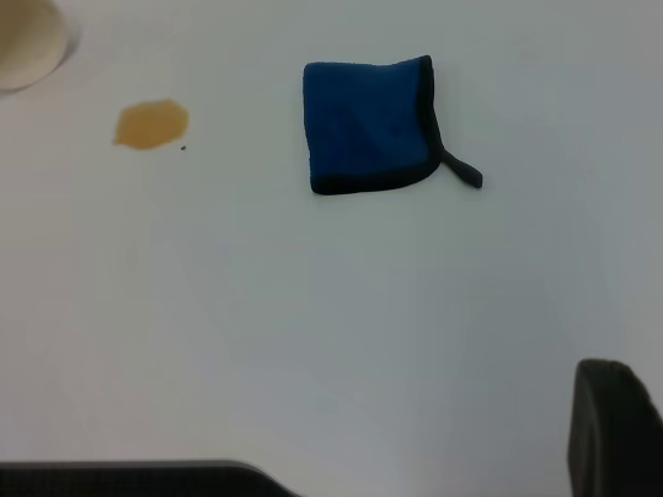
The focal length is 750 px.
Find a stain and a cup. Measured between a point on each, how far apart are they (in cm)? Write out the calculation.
Stain: at (151, 123), depth ≈ 61.0 cm
Cup: at (23, 35), depth ≈ 63.4 cm
Difference across the image ≈ 13.7 cm
Depth difference = 63.4 - 61.0 = 2.4 cm
Total distance = √(difference across the image² + depth difference²) = √(13.7² + 2.4²) = 13.9 cm
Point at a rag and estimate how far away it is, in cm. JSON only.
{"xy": [363, 129], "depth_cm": 58.2}
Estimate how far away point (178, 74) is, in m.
0.636
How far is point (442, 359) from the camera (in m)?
0.490
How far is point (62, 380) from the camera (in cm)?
49.8
